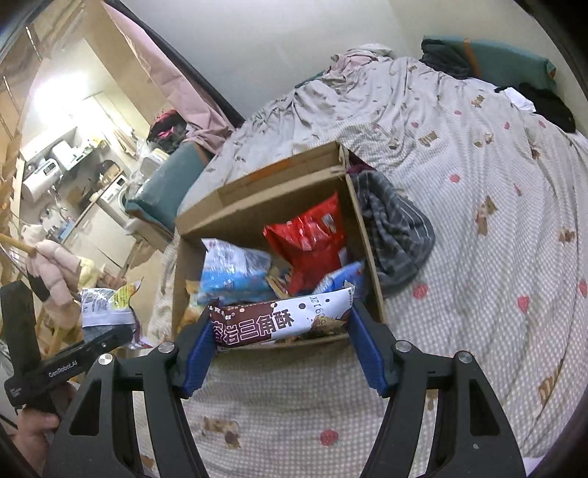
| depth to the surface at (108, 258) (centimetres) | 200.9 |
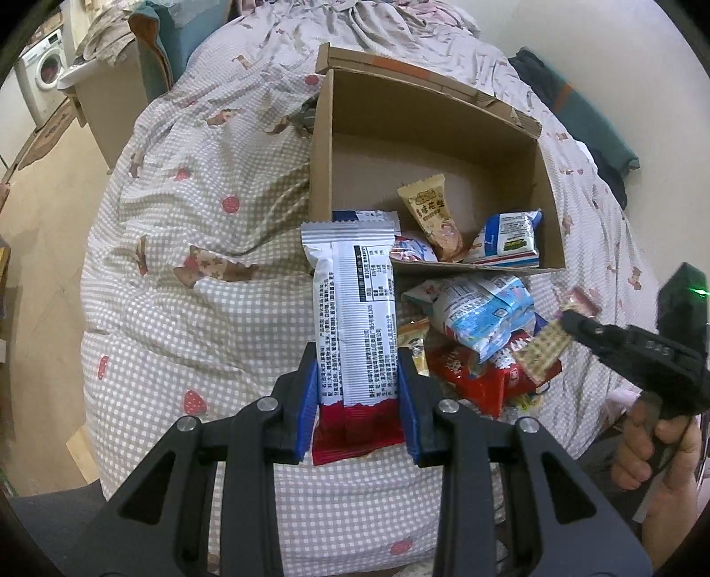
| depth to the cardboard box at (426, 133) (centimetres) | 29.4 |
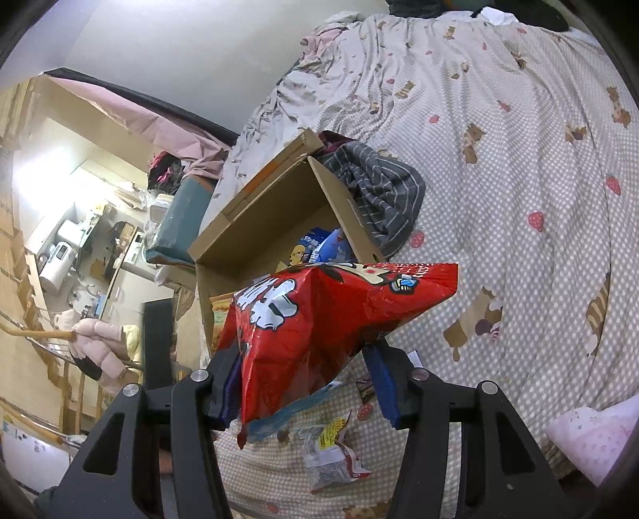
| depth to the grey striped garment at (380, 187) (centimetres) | 30.9 |
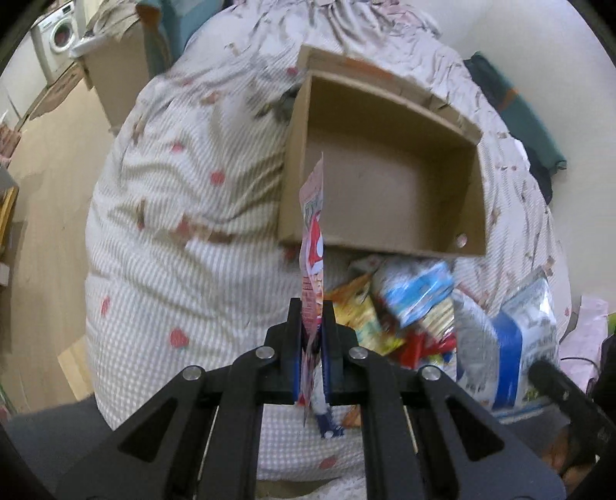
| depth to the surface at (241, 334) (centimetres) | 23.4 |
